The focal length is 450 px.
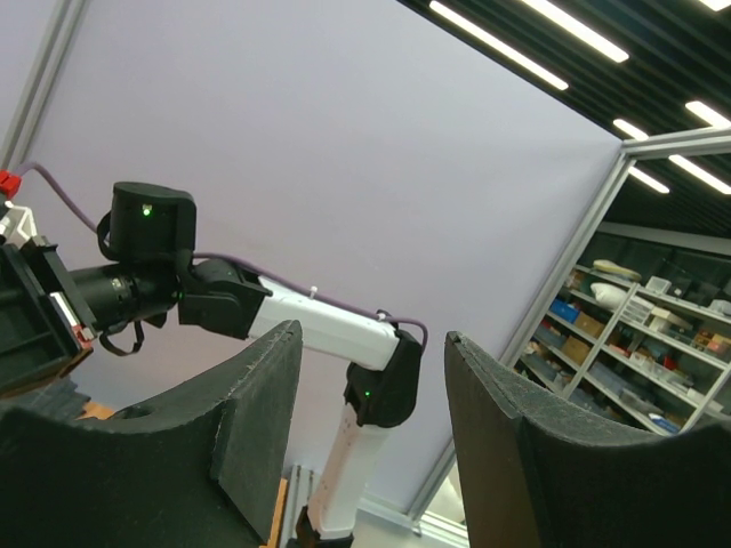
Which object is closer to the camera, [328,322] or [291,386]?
[291,386]

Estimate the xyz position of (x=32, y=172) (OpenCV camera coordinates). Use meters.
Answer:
(-0.627, -0.194, 0.812)

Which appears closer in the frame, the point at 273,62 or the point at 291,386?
the point at 291,386

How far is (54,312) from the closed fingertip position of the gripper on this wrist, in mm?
283

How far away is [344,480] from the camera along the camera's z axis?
0.600 metres

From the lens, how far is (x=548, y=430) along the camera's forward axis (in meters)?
0.067

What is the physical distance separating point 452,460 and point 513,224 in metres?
0.537

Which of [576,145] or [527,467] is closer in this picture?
[527,467]

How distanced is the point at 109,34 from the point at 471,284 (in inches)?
31.98

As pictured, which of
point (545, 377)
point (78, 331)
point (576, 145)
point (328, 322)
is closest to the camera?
point (78, 331)

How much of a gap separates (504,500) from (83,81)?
97.1 cm

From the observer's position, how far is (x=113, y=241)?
388mm

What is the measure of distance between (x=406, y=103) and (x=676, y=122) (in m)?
3.241

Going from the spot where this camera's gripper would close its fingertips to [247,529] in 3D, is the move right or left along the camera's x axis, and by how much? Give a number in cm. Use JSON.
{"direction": "left", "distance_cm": 2.5}

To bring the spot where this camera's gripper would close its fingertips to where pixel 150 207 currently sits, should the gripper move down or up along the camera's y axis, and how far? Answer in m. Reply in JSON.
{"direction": "up", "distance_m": 0.079}

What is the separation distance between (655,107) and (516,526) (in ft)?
12.667

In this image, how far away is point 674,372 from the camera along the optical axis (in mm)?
4210

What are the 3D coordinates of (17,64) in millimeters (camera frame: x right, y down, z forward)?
(-585, -352, 727)

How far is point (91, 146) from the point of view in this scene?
81.1cm

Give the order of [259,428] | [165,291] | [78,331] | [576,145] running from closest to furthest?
1. [259,428]
2. [78,331]
3. [165,291]
4. [576,145]

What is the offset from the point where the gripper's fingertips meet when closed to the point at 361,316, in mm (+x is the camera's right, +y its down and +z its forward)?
(-13, 29, 396)

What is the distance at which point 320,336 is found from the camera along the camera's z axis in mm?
504

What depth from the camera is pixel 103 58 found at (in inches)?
30.69

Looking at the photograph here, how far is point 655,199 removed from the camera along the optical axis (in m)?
4.699

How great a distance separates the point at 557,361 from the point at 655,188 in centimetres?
230.8

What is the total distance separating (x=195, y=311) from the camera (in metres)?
0.413

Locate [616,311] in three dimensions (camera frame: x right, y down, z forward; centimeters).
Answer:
(277.2, 37.6, 504.0)
